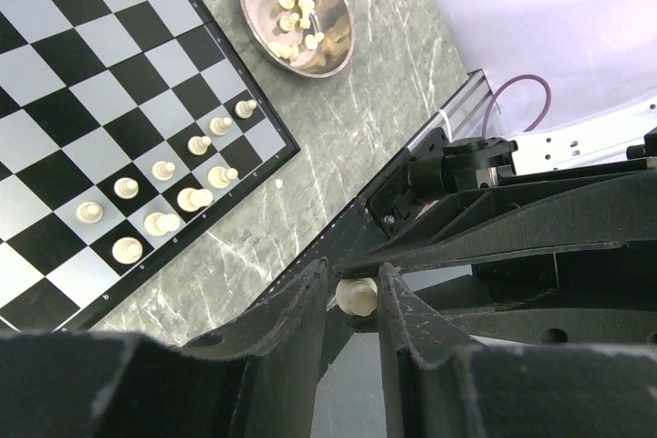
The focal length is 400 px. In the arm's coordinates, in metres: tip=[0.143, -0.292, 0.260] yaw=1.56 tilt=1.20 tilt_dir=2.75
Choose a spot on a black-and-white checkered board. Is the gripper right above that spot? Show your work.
Black-and-white checkered board: pixel (114, 75)
Where the gripper would land: (160, 273)
Error right in the picture: about -0.049 m
Error up in the picture: about 0.149 m
Picture right, in the arm's axes = (cos(yaw), sin(yaw)) = (cos(1.56), sin(1.56)) = (0.011, 1.000)
Picture up, in the arm's axes = (-sin(yaw), cos(yaw)) = (-1.000, 0.011)
Move = error right * picture right + error up * picture up = -0.049 * (0.011, 1.000) + 0.149 * (-1.000, 0.011) = (-0.150, -0.047) m
New position = tip + move = (0.143, -0.292) + (-0.150, -0.047) = (-0.007, -0.339) m
Length of the move = sqrt((-0.150)^2 + (-0.047)^2) = 0.157 m
Lined up (within 0.02 m)? 0.157 >= 0.02, so no
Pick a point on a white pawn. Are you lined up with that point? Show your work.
White pawn: pixel (246, 105)
Where the gripper would land: (160, 273)
Error right in the picture: about 0.051 m
Error up in the picture: about 0.153 m
Picture right, in the arm's axes = (cos(yaw), sin(yaw)) = (cos(1.56), sin(1.56)) = (0.011, 1.000)
Picture up, in the arm's axes = (-sin(yaw), cos(yaw)) = (-1.000, 0.011)
Move = error right * picture right + error up * picture up = 0.051 * (0.011, 1.000) + 0.153 * (-1.000, 0.011) = (-0.152, 0.053) m
New position = tip + move = (0.143, -0.292) + (-0.152, 0.053) = (-0.009, -0.239) m
Length of the move = sqrt((-0.152)^2 + 0.053^2) = 0.161 m
Lined up (within 0.02 m)? 0.161 >= 0.02, so no
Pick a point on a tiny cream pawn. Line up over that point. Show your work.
Tiny cream pawn: pixel (219, 123)
Where the gripper would land: (160, 273)
Error right in the picture: about 0.033 m
Error up in the picture: about 0.132 m
Picture right, in the arm's axes = (cos(yaw), sin(yaw)) = (cos(1.56), sin(1.56)) = (0.011, 1.000)
Picture up, in the arm's axes = (-sin(yaw), cos(yaw)) = (-1.000, 0.011)
Move = error right * picture right + error up * picture up = 0.033 * (0.011, 1.000) + 0.132 * (-1.000, 0.011) = (-0.132, 0.034) m
New position = tip + move = (0.143, -0.292) + (-0.132, 0.034) = (0.011, -0.258) m
Length of the move = sqrt((-0.132)^2 + 0.034^2) = 0.136 m
Already lined up (within 0.02 m)? 0.136 >= 0.02, so no
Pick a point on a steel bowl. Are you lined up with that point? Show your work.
Steel bowl: pixel (318, 63)
Where the gripper would land: (160, 273)
Error right in the picture: about 0.141 m
Error up in the picture: about 0.239 m
Picture right, in the arm's axes = (cos(yaw), sin(yaw)) = (cos(1.56), sin(1.56)) = (0.011, 1.000)
Picture up, in the arm's axes = (-sin(yaw), cos(yaw)) = (-1.000, 0.011)
Move = error right * picture right + error up * picture up = 0.141 * (0.011, 1.000) + 0.239 * (-1.000, 0.011) = (-0.237, 0.144) m
New position = tip + move = (0.143, -0.292) + (-0.237, 0.144) = (-0.094, -0.148) m
Length of the move = sqrt((-0.237)^2 + 0.144^2) = 0.277 m
Lined up (within 0.02 m)? 0.277 >= 0.02, so no
